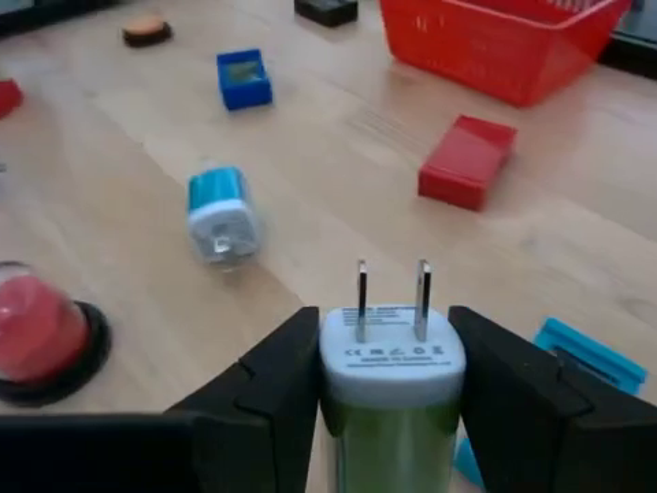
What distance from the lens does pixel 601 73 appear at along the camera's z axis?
1.047ft

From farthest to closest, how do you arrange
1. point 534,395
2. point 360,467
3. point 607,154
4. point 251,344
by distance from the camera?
point 607,154 > point 251,344 > point 360,467 > point 534,395

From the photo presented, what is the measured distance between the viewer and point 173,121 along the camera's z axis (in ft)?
1.036

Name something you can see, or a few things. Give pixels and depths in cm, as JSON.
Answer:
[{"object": "green plug block", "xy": [389, 370], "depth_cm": 8.3}]

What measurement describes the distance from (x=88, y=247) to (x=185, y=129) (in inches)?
4.50

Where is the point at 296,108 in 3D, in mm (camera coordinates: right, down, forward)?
(-23, -98, 316)

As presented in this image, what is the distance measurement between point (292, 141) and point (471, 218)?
0.127 m

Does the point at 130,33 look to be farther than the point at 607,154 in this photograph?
Yes

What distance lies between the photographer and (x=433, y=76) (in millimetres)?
337

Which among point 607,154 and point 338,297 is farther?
point 607,154

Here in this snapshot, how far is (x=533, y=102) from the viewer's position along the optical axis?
28.7cm

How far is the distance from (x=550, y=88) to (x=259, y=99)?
0.201 m

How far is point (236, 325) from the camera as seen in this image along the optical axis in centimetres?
18.9

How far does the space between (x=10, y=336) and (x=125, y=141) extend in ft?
0.591

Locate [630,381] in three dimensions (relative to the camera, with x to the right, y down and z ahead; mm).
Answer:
(100, 45, 143)

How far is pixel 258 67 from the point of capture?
13.28 inches

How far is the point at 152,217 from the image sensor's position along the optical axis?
0.798 ft

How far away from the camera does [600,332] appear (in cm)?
17.3
